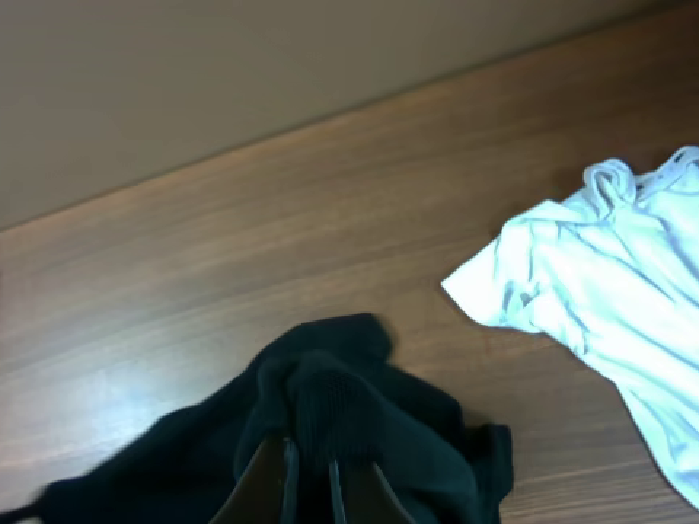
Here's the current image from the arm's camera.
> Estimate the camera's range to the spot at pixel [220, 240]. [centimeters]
64.7 centimeters
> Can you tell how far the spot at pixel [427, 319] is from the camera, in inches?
21.7 inches
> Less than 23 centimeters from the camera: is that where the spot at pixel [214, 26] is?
no
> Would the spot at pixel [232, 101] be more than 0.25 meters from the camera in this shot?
yes
